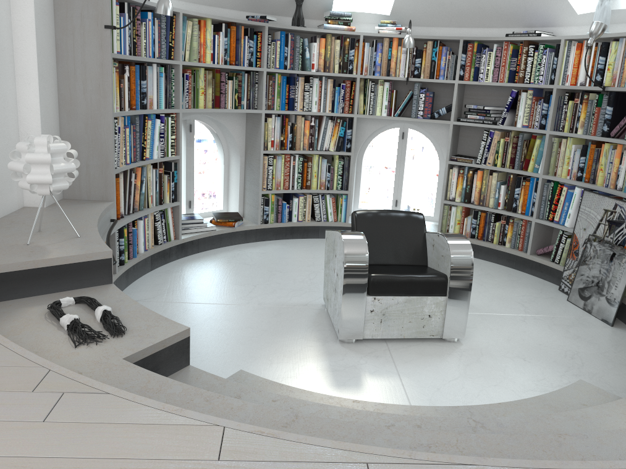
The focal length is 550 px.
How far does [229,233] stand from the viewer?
519 cm

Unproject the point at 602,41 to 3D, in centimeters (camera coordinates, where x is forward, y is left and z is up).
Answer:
(438, -235, 157)

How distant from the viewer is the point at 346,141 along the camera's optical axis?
215 inches

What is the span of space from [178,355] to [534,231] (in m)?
3.64

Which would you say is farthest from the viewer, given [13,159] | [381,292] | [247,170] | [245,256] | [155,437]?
[247,170]

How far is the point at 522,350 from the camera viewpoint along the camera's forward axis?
3.46 metres

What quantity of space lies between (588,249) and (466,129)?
1.78 metres

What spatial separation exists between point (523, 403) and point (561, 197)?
2590 millimetres

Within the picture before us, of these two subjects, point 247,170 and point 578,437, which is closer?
point 578,437

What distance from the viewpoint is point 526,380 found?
311 centimetres

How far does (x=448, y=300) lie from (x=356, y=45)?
2.90m

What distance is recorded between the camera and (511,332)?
3716 millimetres

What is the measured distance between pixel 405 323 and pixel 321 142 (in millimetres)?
2535

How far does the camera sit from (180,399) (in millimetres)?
1803

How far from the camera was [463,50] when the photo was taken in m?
5.02

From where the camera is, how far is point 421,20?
5.32 meters

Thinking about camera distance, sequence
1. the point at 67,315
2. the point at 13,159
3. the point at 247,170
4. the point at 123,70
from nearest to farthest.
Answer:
the point at 67,315, the point at 13,159, the point at 123,70, the point at 247,170

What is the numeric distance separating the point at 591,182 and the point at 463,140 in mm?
1419

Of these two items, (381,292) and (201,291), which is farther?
(201,291)

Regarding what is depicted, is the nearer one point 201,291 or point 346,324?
point 346,324

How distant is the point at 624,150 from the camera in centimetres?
407

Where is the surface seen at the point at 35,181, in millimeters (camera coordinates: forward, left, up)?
(2608, 1323, 255)

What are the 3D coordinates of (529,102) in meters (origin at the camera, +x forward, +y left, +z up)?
(4.80, -1.91, 1.16)
